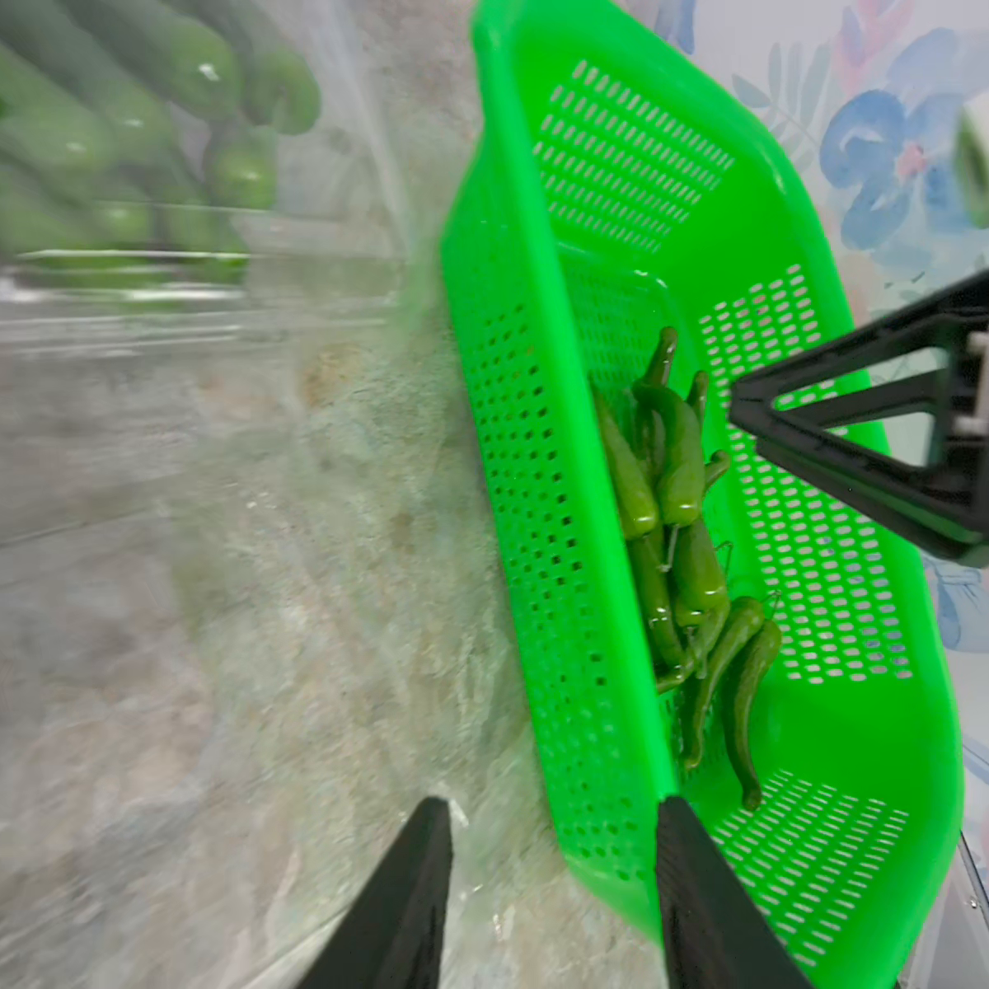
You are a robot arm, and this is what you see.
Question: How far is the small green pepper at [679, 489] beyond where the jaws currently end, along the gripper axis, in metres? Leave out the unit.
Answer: 0.161

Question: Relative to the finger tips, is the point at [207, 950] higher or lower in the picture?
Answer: lower

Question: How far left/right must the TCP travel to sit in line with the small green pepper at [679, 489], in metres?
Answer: right by 0.056

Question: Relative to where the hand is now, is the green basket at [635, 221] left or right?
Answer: right

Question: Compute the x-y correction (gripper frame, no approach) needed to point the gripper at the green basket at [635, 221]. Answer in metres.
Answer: right by 0.049; up by 0.080

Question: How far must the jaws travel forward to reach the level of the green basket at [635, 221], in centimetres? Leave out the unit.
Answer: 30.8

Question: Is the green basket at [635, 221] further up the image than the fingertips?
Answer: yes

